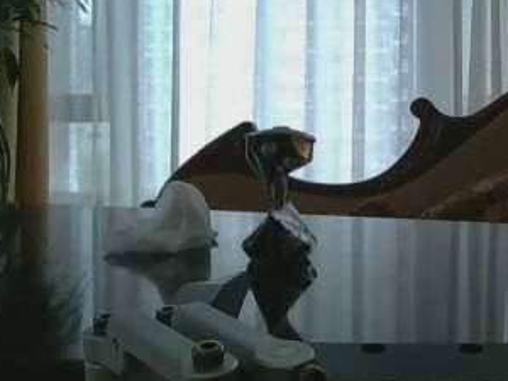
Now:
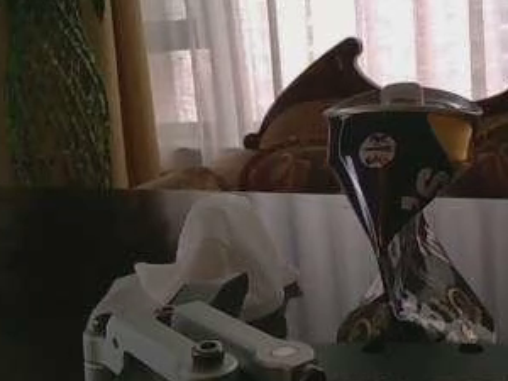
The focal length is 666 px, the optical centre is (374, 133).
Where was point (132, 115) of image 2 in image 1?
[26, 181]
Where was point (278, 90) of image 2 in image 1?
[176, 164]
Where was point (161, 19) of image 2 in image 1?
[66, 92]
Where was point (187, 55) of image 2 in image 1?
[87, 126]
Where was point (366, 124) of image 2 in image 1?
[264, 135]
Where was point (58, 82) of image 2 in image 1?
out of view
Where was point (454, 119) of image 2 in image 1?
[301, 136]
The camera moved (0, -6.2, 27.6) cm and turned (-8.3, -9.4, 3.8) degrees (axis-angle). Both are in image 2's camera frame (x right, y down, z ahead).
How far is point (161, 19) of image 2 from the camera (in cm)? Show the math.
Match in image 1: (66, 92)
Lens distortion: small
With the camera's turn undone = (66, 92) rotated by (8.3, 9.4, -3.8) degrees = (181, 15)
Disparity in x = 181 − 161 = 20 px
Pixels from centre = 181 − 374 = -193 px
Depth = (focal length × move right − pixels from centre × move ahead) / disparity = (666 × 0 − (-193) × 27.6) / 20 = (0 − (-5326.8)) / 20 = 5326.8 / 20 = 266.3 cm
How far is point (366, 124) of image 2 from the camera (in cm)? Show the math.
Match in image 1: (264, 135)
Lens distortion: small
With the camera's turn undone = (264, 135) rotated by (8.3, 9.4, -3.8) degrees = (371, 42)
Disparity in y = 42 − 124 = -82 px
Pixels from centre = 42 − 133 = -91 px
Depth = (focal length × move down − pixels from centre × move ahead) / disparity = (666 × (-6.2) − (-91) × 27.6) / (-82) = (-4129.2 − (-2511.6)) / (-82) = -1617.6 / (-82) = 19.7 cm
